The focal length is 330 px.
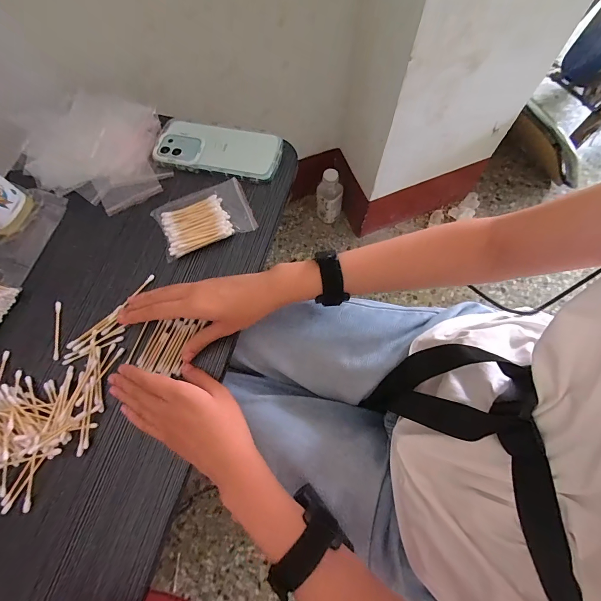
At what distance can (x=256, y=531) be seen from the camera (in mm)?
258

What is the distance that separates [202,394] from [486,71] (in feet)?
2.267

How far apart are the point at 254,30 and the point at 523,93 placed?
0.544 meters

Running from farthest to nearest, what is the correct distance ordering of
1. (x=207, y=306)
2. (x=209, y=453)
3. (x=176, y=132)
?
(x=176, y=132) → (x=207, y=306) → (x=209, y=453)

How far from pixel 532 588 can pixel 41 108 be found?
2.550 ft

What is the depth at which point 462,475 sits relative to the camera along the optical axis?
12.07 inches

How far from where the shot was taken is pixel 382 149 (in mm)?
651

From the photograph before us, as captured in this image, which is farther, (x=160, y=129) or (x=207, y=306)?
(x=160, y=129)

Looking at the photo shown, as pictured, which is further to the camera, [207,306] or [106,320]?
[106,320]

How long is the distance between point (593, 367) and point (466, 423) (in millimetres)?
106

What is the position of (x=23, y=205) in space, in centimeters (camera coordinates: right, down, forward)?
(-34.9, -12.0, 41.1)

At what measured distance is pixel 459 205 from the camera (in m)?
0.956

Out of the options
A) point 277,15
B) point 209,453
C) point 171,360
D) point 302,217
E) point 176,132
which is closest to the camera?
point 209,453

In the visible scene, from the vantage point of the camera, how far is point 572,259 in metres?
0.257

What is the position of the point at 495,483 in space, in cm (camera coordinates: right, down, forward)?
(17.4, 16.3, 29.0)

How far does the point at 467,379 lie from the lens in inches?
13.27

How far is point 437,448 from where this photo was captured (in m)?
0.320

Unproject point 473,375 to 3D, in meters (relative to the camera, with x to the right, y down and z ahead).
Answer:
(0.178, 0.078, 0.336)

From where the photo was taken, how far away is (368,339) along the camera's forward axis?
39.2 cm

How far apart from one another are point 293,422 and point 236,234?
0.237 meters

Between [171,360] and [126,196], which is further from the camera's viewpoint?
[126,196]

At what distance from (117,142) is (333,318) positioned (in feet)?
1.252

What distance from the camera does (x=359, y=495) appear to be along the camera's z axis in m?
0.349
